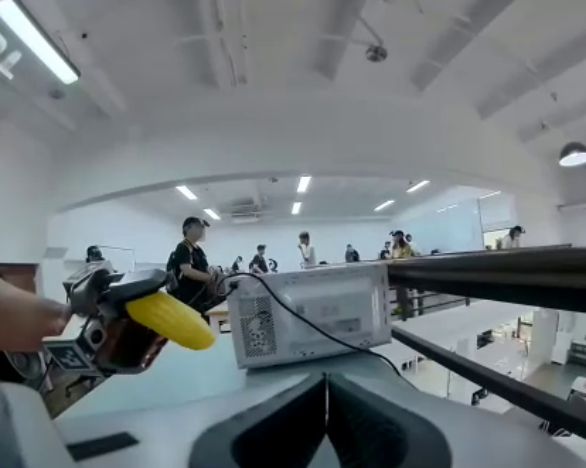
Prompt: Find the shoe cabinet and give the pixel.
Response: not in view

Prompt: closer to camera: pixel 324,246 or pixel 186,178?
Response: pixel 186,178

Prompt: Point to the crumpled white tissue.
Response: not in view

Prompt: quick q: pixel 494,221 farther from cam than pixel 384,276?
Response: yep

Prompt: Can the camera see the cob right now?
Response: yep

